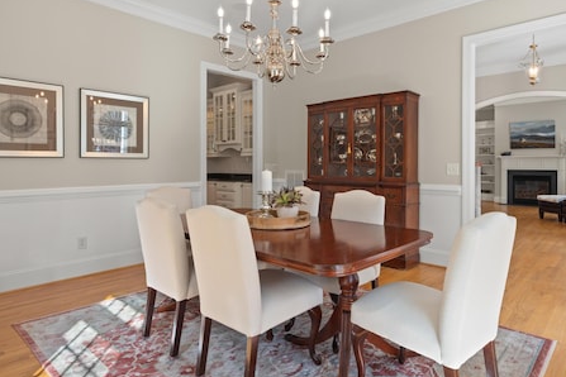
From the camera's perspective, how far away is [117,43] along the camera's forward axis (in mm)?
3844

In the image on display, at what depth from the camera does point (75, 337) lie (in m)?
2.48

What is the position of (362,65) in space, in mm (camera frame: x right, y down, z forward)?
(1002, -1540, 4388)

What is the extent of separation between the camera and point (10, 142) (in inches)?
129

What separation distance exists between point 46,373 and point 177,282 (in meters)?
0.78

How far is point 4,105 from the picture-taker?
3.21 m

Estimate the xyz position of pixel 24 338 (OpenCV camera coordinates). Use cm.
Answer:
(-163, 94, 248)

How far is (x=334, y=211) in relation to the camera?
2909 millimetres

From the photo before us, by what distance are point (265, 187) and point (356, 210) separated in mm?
790

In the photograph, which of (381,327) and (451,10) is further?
(451,10)

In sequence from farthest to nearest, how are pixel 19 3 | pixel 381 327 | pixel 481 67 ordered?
pixel 481 67 → pixel 19 3 → pixel 381 327

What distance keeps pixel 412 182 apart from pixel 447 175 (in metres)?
0.37

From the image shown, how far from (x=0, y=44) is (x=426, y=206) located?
4.28 m

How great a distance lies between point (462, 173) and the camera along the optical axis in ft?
11.9

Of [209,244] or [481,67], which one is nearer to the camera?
[209,244]

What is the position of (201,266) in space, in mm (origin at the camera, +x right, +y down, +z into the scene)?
(-402, 387, 1900)

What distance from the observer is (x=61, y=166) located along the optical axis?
3585 millimetres

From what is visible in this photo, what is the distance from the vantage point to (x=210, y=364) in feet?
6.98

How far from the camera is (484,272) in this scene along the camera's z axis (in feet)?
4.57

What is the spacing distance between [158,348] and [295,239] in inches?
44.0

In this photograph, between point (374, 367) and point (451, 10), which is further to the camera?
point (451, 10)

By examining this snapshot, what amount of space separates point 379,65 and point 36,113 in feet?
11.7

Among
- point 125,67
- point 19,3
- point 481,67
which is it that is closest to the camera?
point 19,3
